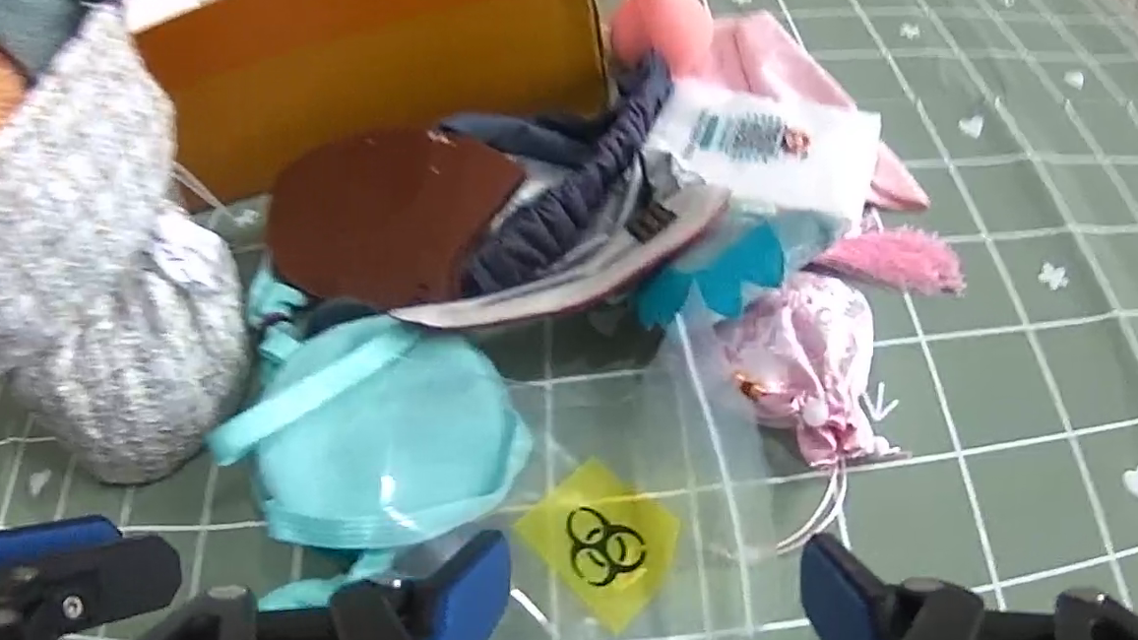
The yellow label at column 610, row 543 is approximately 2in in width.
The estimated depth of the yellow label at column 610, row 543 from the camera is 9in.
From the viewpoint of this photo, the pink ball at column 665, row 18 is 13in away.
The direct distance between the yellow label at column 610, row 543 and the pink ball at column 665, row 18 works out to 10in.
